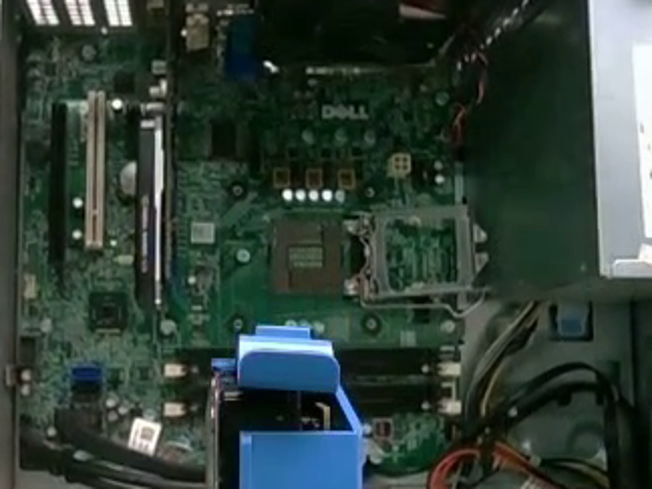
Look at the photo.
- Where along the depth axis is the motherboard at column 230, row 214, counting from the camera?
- 44.4 cm
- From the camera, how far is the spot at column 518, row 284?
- 39.9 cm
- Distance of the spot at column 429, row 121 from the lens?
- 47.2 cm
